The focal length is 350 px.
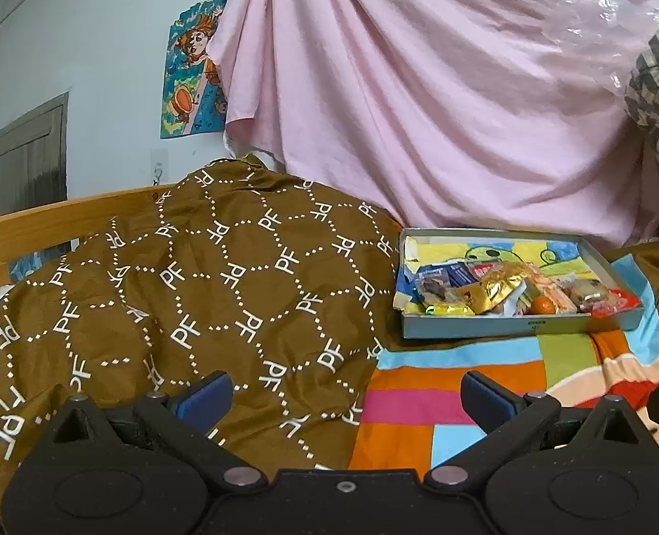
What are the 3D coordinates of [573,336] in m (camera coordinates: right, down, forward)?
(0.306, 0.083, 0.363)

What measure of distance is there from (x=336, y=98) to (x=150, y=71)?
57.1 centimetres

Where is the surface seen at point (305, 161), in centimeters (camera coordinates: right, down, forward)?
(-4.5, -19.8, 64.1)

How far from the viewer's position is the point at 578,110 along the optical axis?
0.527m

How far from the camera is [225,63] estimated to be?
0.594 m

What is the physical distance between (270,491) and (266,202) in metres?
0.462

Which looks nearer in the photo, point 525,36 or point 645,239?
point 645,239

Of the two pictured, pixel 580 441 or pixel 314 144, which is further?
pixel 314 144

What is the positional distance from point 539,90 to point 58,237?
0.836 metres

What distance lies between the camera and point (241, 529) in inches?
1.73

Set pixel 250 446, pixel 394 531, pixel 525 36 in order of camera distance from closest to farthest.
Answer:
1. pixel 394 531
2. pixel 250 446
3. pixel 525 36

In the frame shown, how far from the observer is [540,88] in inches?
20.79

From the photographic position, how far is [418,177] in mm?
610

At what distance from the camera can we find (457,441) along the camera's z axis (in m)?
0.291

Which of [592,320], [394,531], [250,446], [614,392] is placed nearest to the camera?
[394,531]

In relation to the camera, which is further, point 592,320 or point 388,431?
point 592,320

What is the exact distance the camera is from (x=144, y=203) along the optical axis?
550mm

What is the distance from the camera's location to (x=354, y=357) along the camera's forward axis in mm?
384

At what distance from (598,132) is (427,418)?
0.636 metres

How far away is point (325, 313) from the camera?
0.387 metres

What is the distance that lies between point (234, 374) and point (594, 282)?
0.451 metres

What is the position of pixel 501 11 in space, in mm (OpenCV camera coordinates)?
(336, -529, 513)

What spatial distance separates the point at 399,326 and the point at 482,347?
113 mm
